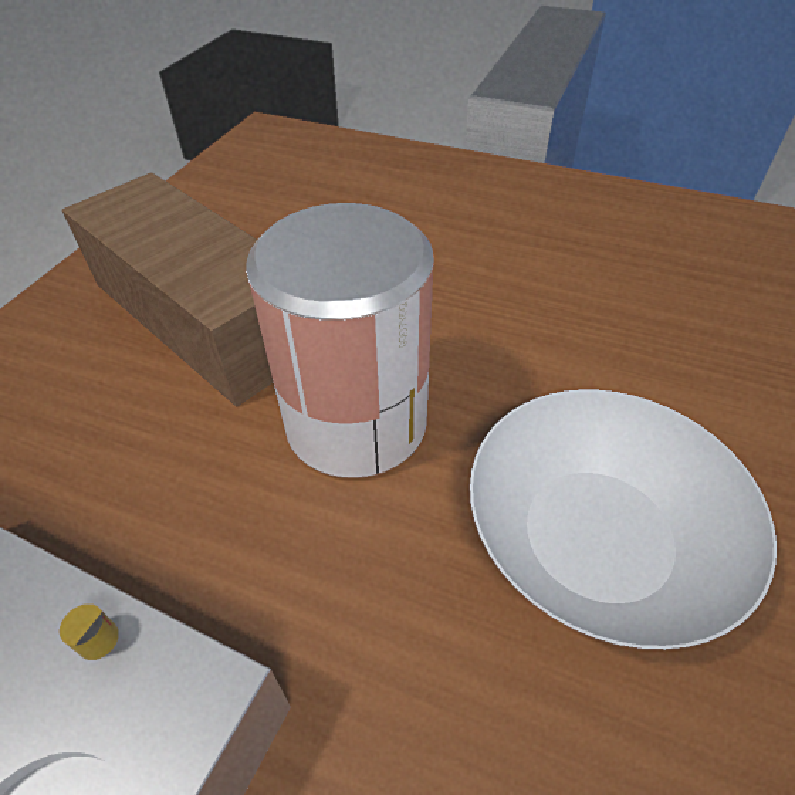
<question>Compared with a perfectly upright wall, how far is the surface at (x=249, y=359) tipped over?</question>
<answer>0 deg</answer>
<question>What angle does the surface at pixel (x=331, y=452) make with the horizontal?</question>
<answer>90 deg</answer>
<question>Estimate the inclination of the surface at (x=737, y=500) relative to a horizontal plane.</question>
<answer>52 deg</answer>
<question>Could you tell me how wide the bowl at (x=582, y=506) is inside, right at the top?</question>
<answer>4.7 in</answer>
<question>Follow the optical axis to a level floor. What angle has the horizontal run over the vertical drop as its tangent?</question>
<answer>41 deg</answer>
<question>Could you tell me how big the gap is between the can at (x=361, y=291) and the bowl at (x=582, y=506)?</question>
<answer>1.3 in</answer>
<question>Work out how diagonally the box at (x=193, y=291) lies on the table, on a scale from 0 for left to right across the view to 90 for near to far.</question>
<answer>44 deg</answer>
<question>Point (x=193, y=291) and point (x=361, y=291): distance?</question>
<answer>4.9 in</answer>
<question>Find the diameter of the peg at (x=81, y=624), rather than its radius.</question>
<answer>0.5 in</answer>
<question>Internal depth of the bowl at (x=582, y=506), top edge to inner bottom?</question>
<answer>1.1 in</answer>
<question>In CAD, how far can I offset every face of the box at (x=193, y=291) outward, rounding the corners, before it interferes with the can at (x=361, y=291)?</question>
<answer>0.7 in</answer>
